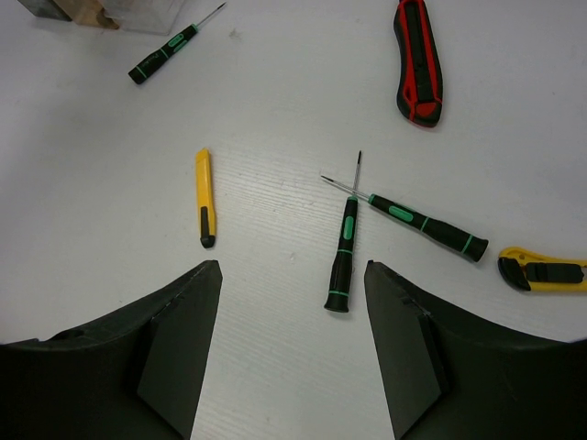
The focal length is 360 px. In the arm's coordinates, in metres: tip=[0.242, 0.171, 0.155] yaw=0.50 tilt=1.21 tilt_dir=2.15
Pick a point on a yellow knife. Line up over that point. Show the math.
Yellow knife: at (543, 271)
Where the gripper would land: (332, 306)
Gap right in the picture: about 0.153 m
Gap up in the picture: about 0.019 m
Picture right, in the arm's axes = (cos(yaw), sin(yaw)) = (cos(0.50), sin(0.50)) = (0.878, 0.479)
Picture up, in the arm's axes = (-sin(yaw), cos(yaw)) = (-0.479, 0.878)
Move = gap right * picture right + gap up * picture up = 0.153 * (0.878, 0.479) + 0.019 * (-0.479, 0.878) = (0.125, 0.090) m
Target = tip + move = (0.242, 0.171) + (0.125, 0.090) = (0.367, 0.261) m
Length of the move = sqrt(0.125^2 + 0.090^2) = 0.154 m
Lined up to begin with (within 0.02 m)? 0.154 >= 0.02, so no
